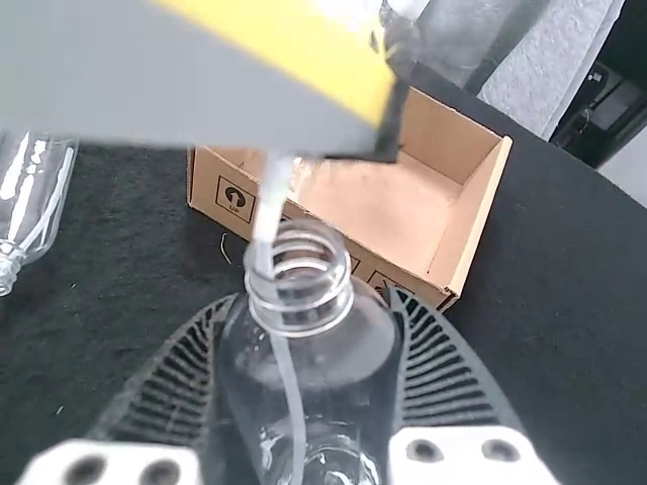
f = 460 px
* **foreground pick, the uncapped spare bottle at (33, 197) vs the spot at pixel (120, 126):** The spot at pixel (120, 126)
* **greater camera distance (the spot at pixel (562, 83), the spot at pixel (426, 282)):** The spot at pixel (562, 83)
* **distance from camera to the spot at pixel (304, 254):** 90 mm
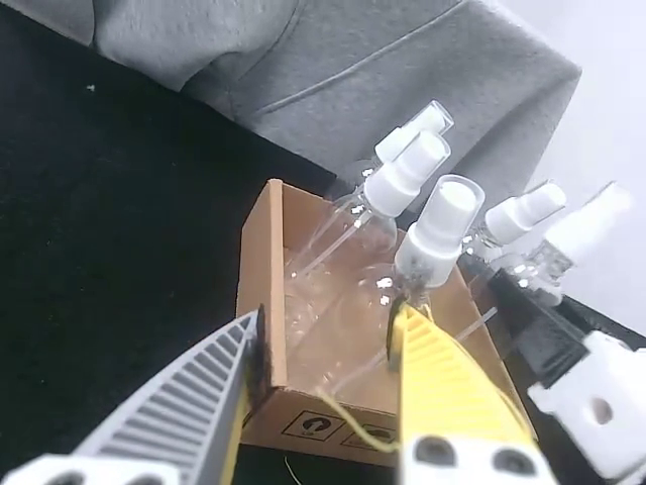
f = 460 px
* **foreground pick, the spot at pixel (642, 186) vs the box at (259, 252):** The box at (259, 252)
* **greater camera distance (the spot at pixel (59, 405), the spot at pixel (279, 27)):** The spot at pixel (279, 27)
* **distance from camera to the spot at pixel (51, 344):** 208 mm
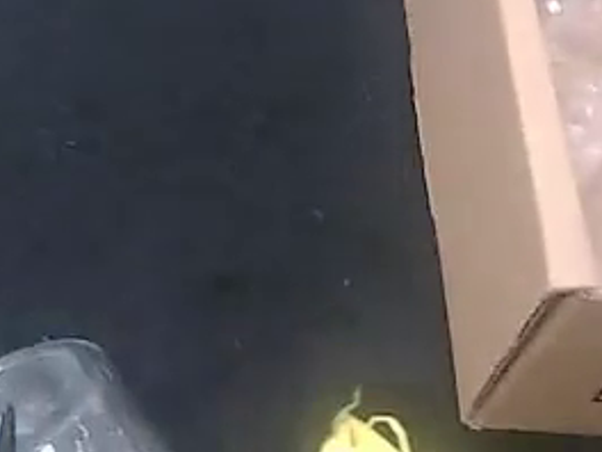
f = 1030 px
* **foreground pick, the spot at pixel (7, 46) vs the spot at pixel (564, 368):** The spot at pixel (564, 368)
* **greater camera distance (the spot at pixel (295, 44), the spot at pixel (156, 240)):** The spot at pixel (295, 44)
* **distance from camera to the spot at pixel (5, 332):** 209 mm
